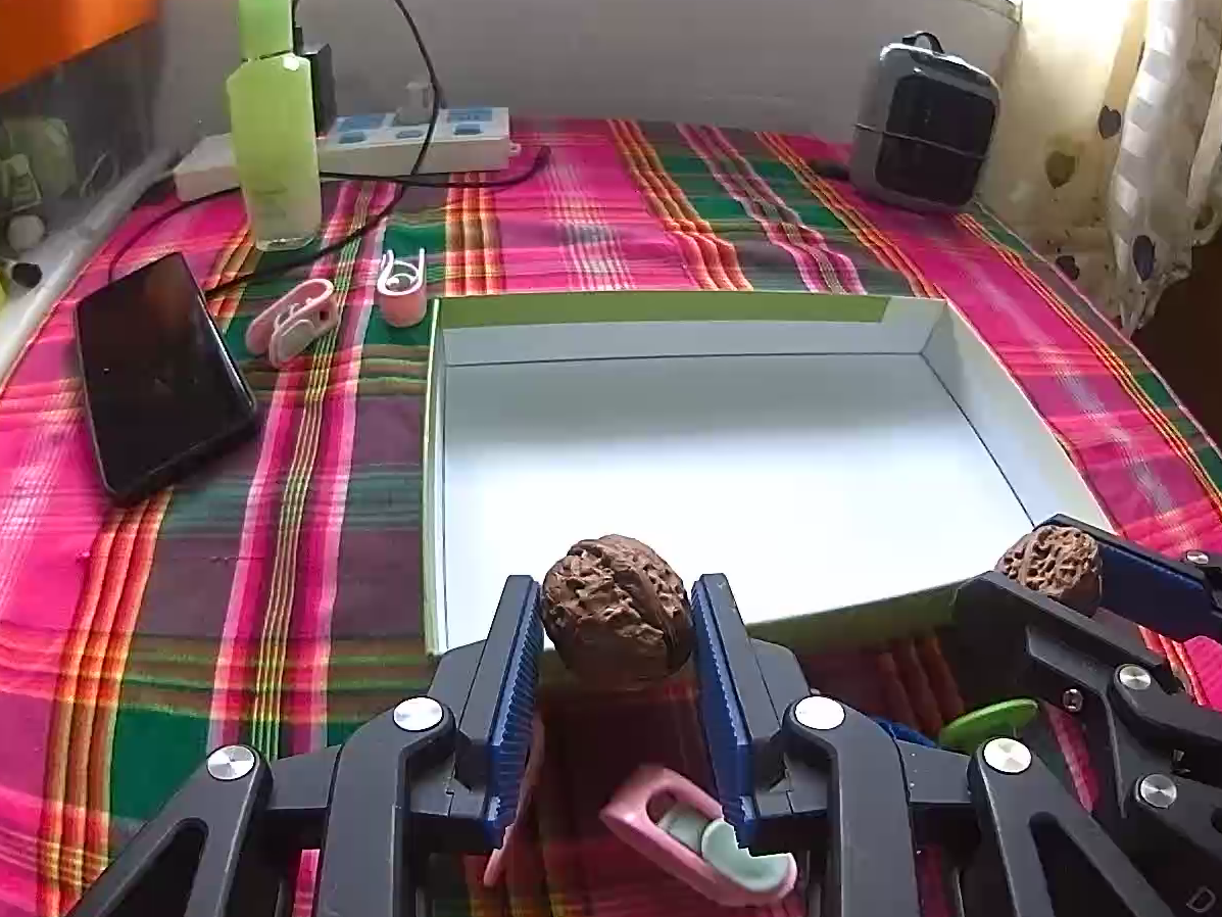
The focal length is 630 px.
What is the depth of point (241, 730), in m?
0.144
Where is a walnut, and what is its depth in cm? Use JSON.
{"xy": [615, 609], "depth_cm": 10.5}
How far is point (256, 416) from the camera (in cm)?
22.0
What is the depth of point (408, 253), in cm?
31.7
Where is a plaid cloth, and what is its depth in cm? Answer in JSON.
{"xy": [206, 609], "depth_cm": 16.8}
